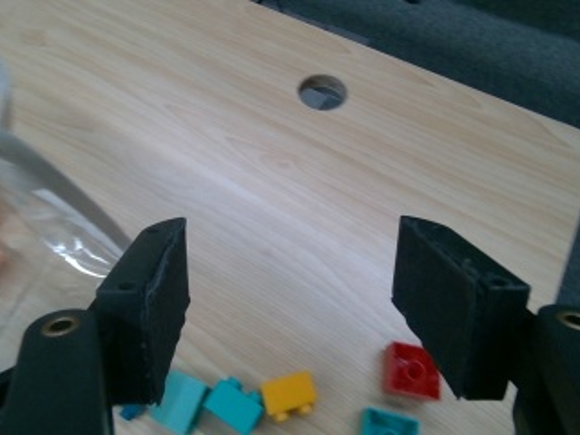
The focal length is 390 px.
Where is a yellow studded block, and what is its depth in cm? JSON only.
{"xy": [289, 396], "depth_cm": 23.7}
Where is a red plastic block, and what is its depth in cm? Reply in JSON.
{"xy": [412, 376], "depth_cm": 25.5}
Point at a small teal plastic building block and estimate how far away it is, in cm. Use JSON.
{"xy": [234, 405], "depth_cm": 23.5}
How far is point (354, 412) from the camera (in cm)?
26.0
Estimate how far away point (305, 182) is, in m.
0.344
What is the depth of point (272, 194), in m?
0.339
